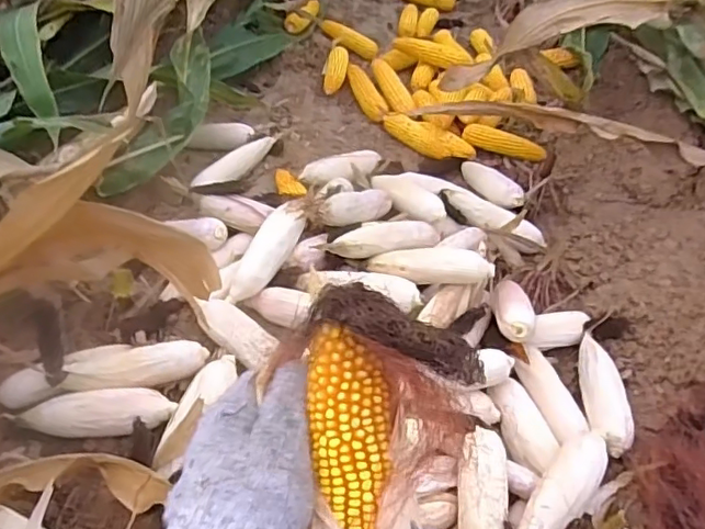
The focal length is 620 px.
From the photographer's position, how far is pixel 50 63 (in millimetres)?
1264

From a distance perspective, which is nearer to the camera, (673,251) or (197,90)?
(673,251)

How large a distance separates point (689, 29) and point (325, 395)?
1.242 meters

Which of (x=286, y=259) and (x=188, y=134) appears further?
(x=188, y=134)

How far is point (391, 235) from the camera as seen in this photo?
3.373 ft

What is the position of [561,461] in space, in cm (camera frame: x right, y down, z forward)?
(26.6, 25.0, 79.1)

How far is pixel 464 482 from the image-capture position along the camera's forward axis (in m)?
0.779

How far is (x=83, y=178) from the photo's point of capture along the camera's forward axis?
2.027 feet

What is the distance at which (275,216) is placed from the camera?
102.2cm

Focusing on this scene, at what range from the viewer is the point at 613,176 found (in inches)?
50.48

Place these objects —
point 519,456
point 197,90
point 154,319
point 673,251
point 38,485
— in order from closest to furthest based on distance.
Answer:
point 38,485 → point 519,456 → point 154,319 → point 673,251 → point 197,90

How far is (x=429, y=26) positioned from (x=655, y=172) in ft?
2.802

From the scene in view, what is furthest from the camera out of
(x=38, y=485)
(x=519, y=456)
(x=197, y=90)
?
(x=197, y=90)

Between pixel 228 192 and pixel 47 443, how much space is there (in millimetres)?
489

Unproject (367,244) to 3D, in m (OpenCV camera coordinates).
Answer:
(0.025, -0.033, 1.011)

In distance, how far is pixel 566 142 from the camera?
1.398 metres

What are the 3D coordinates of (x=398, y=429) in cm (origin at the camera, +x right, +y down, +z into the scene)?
(2.3, 8.4, 31.4)

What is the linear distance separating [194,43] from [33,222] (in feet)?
2.704

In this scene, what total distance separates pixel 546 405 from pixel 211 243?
587 mm

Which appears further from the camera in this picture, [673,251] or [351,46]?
[351,46]

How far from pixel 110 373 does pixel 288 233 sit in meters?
0.345

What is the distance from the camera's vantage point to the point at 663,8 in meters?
1.216

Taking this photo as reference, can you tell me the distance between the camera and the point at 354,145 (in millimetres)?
1392
